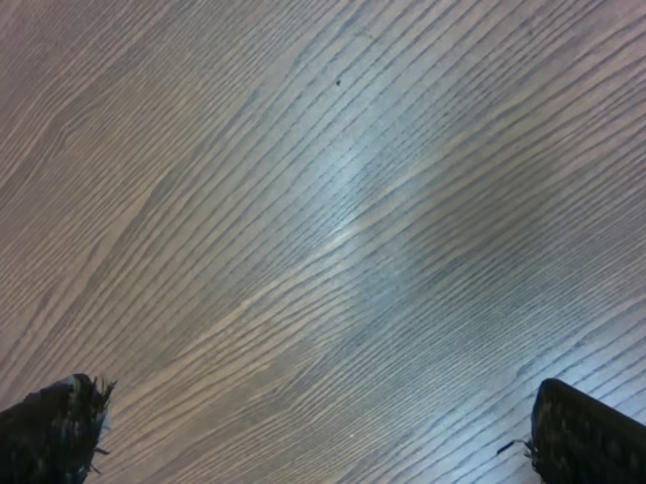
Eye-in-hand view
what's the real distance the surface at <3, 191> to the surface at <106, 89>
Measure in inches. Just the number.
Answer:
5.6
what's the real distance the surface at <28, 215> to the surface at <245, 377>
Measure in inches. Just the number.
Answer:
9.5
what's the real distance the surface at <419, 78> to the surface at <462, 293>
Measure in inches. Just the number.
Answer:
6.2
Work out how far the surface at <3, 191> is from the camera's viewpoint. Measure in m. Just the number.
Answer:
0.390
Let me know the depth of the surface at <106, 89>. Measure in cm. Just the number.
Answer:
35.3
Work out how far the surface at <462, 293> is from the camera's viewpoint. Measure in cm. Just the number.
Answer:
32.4
